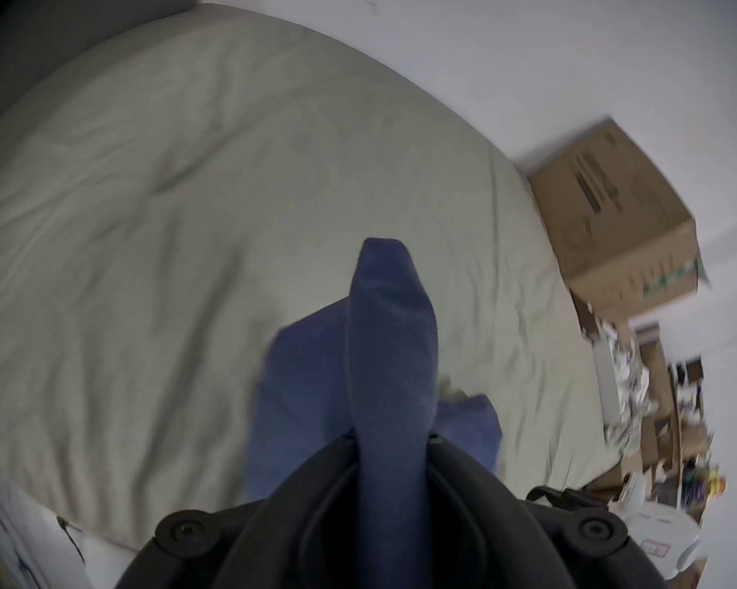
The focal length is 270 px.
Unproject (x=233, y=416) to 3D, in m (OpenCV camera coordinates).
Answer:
(-0.113, 0.098, 0.193)

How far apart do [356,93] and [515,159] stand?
80.1 centimetres

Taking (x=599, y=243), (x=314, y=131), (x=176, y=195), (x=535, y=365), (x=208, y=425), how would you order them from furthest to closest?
(x=599, y=243), (x=535, y=365), (x=314, y=131), (x=176, y=195), (x=208, y=425)

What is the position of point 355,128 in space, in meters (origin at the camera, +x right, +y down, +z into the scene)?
(-0.029, -0.306, 0.449)

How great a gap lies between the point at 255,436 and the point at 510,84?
3.829 feet

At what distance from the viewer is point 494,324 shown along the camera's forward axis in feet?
1.362

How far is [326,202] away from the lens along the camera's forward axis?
33.8 centimetres

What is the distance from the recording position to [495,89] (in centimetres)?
73.5

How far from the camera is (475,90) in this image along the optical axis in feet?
2.486

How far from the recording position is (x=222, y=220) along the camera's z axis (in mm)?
256

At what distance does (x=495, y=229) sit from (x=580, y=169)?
2.098ft

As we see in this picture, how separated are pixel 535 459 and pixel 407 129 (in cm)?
72.0

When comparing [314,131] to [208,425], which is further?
[314,131]

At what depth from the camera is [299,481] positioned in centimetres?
6.5

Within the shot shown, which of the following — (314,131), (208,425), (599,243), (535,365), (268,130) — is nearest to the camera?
(208,425)

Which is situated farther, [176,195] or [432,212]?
[432,212]

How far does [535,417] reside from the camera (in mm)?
384

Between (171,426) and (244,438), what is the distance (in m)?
0.062

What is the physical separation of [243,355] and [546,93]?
1190mm

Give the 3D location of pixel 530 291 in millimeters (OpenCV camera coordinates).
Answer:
(359, -11, 540)

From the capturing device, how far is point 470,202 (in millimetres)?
552

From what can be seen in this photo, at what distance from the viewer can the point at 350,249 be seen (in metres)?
0.326

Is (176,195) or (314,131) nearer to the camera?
(176,195)
